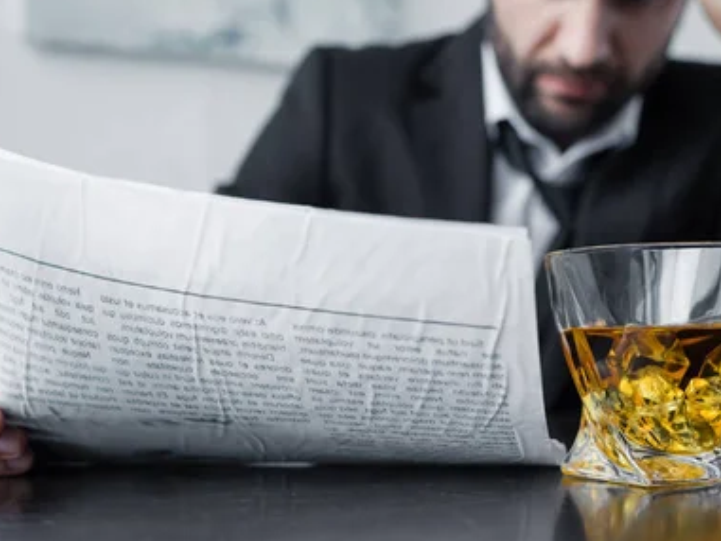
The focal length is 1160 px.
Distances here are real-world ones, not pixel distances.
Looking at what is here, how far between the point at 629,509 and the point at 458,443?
0.15 m

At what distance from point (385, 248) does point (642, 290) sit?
0.12 metres

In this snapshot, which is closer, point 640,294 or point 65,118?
point 640,294

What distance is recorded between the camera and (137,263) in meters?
0.55

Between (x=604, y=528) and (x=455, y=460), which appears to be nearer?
(x=604, y=528)

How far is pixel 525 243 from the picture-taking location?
0.55m

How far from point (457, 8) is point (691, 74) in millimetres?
614

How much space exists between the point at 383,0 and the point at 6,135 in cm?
71

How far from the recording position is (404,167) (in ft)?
5.22

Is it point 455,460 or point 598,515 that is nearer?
point 598,515

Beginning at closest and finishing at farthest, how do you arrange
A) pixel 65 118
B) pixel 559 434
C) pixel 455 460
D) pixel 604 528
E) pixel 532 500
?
1. pixel 604 528
2. pixel 532 500
3. pixel 455 460
4. pixel 559 434
5. pixel 65 118

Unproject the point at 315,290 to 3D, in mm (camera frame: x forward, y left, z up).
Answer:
(558, 22, -9)

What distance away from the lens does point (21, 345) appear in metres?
0.59

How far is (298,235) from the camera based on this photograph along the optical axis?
56 centimetres

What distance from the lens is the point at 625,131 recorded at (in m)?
1.61

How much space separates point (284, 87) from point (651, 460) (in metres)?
1.48

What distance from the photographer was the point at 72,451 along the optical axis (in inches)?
26.8

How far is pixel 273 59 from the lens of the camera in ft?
6.67

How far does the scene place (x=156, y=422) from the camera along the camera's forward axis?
62 centimetres

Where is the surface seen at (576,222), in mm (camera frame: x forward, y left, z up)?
(1513, -282, 63)

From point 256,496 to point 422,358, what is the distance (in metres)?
0.10

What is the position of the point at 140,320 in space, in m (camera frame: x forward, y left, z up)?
(0.56, 0.10, -0.02)

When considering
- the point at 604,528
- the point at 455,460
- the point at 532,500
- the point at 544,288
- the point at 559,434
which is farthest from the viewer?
the point at 544,288
